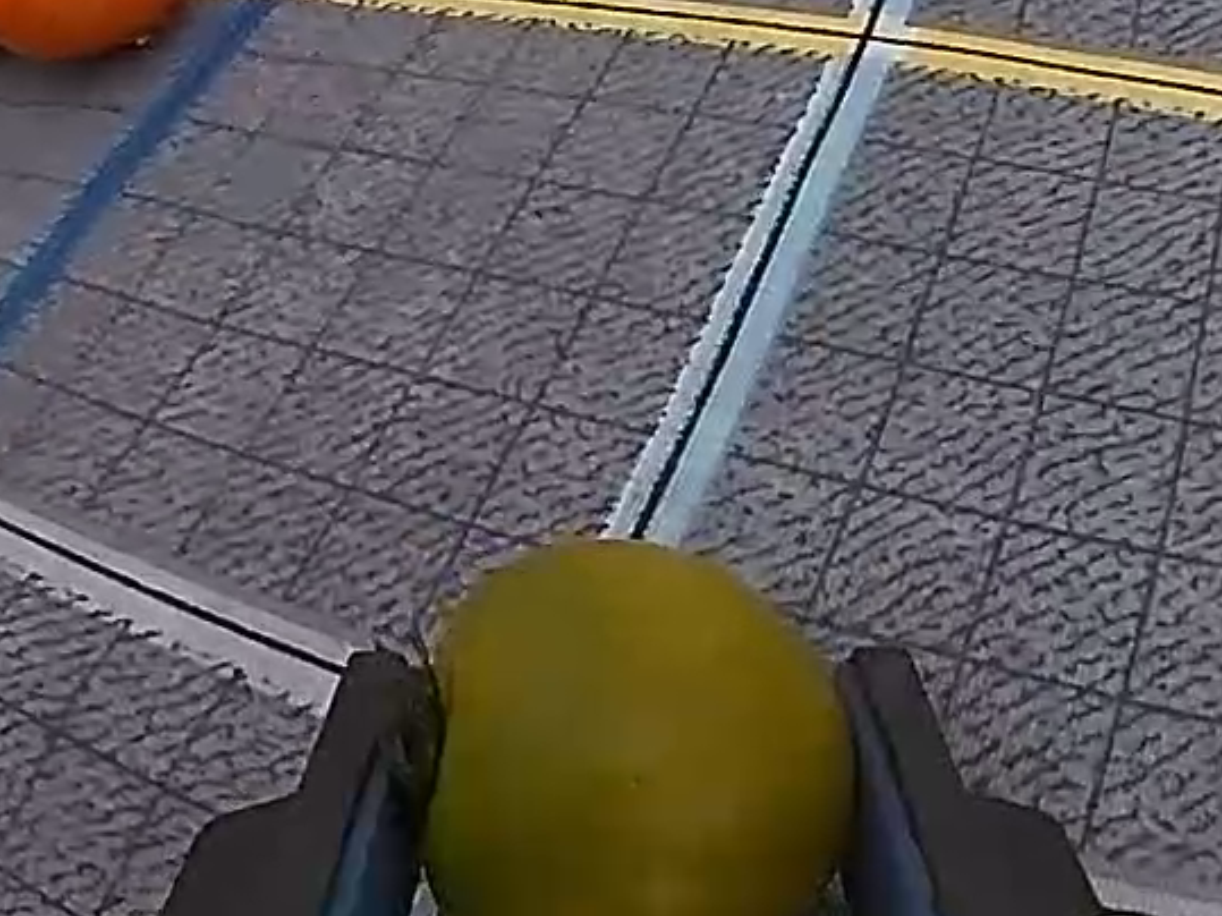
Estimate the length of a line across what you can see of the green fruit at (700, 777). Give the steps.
True size ≈ 3.1 cm
Opposite edges: (439, 760), (851, 788)
Apparent size = √((851 − 439)² + (788 − 760)²) = 413 px
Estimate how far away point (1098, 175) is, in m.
0.168
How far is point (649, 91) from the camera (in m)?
0.194
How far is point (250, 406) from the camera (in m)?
0.170
